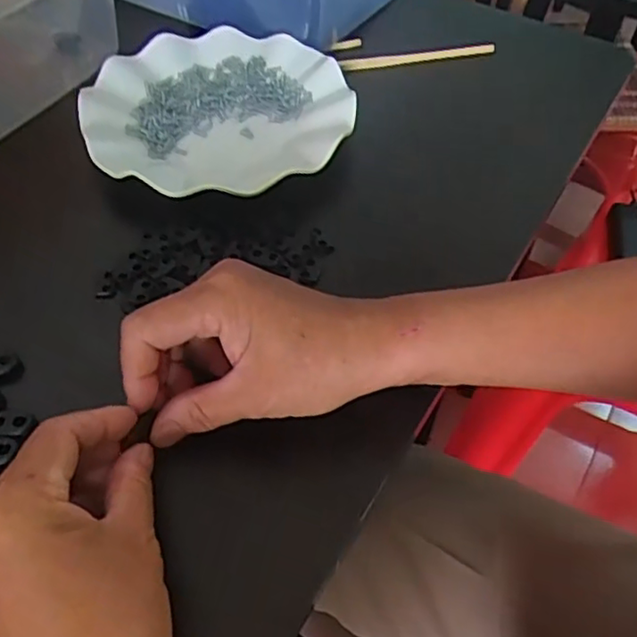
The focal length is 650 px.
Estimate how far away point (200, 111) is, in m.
0.44
